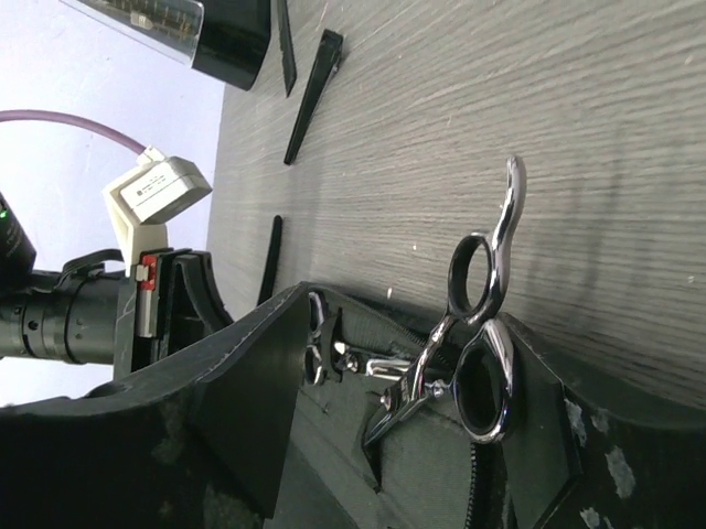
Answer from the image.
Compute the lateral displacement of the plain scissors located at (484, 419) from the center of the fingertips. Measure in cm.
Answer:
2.7 cm to the right
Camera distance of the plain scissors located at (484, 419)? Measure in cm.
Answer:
about 13.3 cm
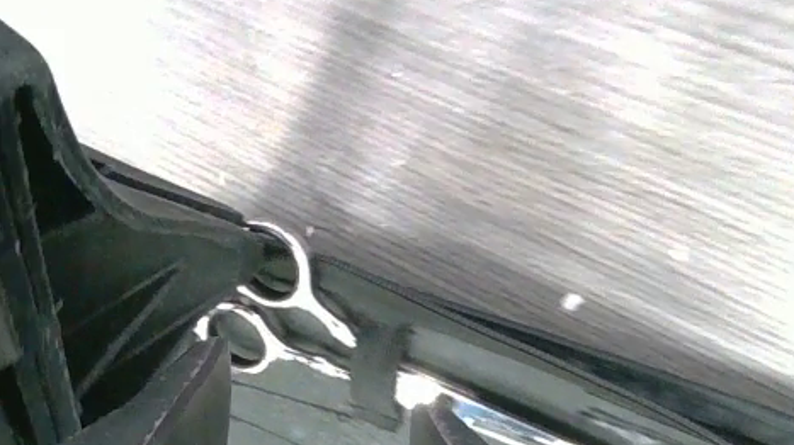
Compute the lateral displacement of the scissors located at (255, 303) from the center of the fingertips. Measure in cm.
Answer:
1.9 cm to the left
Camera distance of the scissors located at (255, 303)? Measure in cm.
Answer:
about 22.9 cm
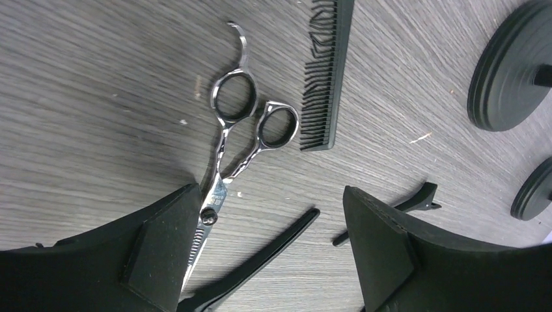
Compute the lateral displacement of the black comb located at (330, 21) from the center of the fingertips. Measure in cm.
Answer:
3.2 cm to the right
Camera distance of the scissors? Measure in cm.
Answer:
about 16.0 cm
